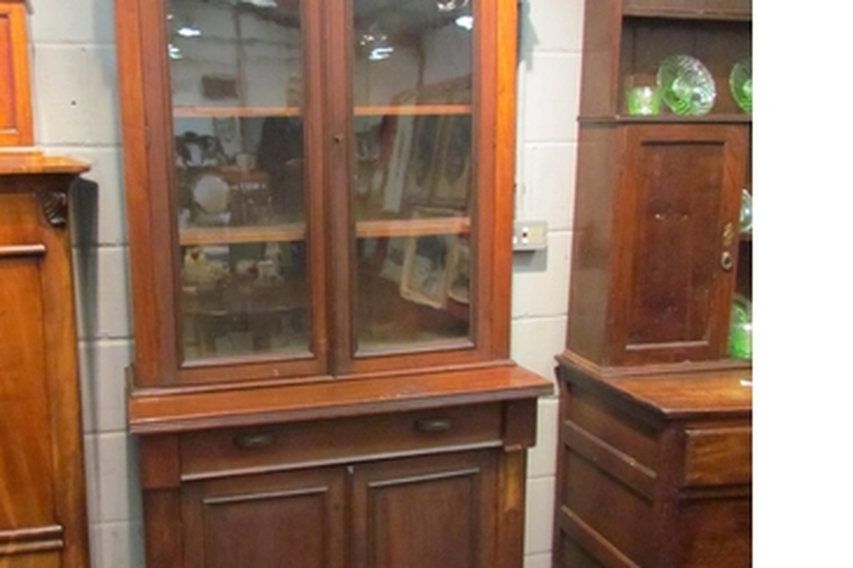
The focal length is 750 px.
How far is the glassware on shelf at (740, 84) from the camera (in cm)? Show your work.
Edges: (745, 59), (746, 115)
True size ≈ 14.7 cm
Size in pixels = √((746 − 745)² + (115 − 59)²) = 56 px
Depth = focal length × true size ÷ size in pixels = 750 × 14.7 ÷ 56 = 196.9 cm
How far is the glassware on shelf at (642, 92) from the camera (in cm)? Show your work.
Edges: (642, 73), (642, 116)
True size ≈ 10.9 cm
Size in pixels = 116 − 73 = 43 px
Depth = focal length × true size ÷ size in pixels = 750 × 10.9 ÷ 43 = 190.1 cm
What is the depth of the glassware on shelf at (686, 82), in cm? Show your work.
Edges: (686, 54), (686, 117)
True size ≈ 16.1 cm
Size in pixels = 117 − 54 = 63 px
Depth = focal length × true size ÷ size in pixels = 750 × 16.1 ÷ 63 = 191.7 cm
